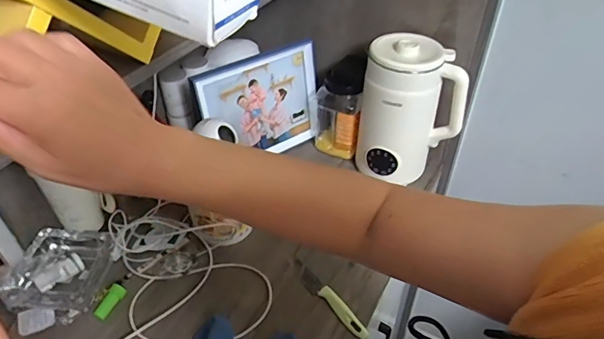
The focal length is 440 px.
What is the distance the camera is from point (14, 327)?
26.67 inches

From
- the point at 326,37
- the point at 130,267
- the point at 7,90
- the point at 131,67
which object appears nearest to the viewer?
the point at 7,90

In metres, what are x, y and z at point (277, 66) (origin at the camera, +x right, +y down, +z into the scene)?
(-0.050, -0.214, 0.922)

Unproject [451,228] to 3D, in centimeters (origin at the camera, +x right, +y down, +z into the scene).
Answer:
(11.5, 4.5, 34.2)

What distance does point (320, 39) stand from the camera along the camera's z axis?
970 mm

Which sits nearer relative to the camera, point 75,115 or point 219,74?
point 75,115

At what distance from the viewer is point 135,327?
0.679 meters

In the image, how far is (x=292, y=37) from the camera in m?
1.001

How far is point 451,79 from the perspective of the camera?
77.9cm

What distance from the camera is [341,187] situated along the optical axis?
0.362 m

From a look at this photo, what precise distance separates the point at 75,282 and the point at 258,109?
0.471 metres

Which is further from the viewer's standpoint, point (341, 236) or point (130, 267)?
point (130, 267)

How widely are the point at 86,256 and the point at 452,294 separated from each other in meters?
0.654

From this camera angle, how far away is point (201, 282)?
0.739 m

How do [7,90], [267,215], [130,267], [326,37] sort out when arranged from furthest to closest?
[326,37] > [130,267] > [267,215] > [7,90]

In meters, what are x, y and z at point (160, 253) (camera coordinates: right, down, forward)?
(-0.246, 0.147, 0.774)

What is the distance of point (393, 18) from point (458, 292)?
2.088 feet

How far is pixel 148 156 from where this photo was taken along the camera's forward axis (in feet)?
0.979

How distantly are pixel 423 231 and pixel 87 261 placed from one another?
0.638m

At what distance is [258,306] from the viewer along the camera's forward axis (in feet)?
2.358

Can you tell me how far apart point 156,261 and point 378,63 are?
1.691ft

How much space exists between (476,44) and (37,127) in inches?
29.88

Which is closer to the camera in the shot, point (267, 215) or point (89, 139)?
point (89, 139)
